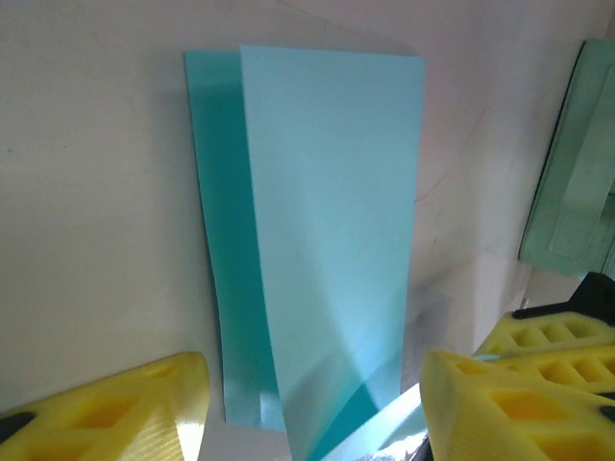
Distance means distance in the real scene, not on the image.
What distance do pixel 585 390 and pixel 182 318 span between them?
142 mm

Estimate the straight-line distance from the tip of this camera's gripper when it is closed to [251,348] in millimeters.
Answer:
20

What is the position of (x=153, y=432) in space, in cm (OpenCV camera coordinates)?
(-2.7, 3.5, 6.5)

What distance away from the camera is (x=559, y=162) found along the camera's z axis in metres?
0.393

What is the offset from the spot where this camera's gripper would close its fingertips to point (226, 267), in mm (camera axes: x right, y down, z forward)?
(-21, -26, -2)

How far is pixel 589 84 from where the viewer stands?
37.5 cm

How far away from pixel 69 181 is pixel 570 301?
20.8 centimetres

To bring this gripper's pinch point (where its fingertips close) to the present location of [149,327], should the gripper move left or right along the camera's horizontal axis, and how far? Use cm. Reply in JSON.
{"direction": "left", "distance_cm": 3.7}

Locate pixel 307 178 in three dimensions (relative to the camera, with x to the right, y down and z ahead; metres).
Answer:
(0.000, -0.013, 0.099)

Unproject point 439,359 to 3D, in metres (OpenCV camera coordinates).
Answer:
(0.029, 0.029, 0.083)

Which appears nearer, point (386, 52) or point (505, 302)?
point (386, 52)

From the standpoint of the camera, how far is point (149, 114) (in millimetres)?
70

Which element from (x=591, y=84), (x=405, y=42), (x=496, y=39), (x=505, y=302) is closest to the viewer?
(x=405, y=42)

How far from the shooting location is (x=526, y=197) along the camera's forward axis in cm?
37.7

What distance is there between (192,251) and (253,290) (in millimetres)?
20

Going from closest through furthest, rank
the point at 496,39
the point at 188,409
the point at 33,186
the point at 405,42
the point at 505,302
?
the point at 33,186, the point at 188,409, the point at 405,42, the point at 496,39, the point at 505,302

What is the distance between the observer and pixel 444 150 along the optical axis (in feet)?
0.599

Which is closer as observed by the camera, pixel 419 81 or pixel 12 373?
pixel 12 373

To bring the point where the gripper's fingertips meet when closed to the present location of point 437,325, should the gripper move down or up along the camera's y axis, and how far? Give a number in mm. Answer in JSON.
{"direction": "down", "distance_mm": 31}

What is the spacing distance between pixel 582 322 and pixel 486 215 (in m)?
0.125

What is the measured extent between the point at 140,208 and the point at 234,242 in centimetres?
2.4

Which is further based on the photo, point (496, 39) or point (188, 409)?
point (496, 39)

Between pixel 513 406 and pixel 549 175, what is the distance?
0.405 m

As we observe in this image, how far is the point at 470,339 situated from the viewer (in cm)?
36.3

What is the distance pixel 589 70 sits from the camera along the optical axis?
0.376 meters

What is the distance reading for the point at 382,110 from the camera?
0.120 metres

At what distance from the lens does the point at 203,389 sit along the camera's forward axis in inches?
3.59
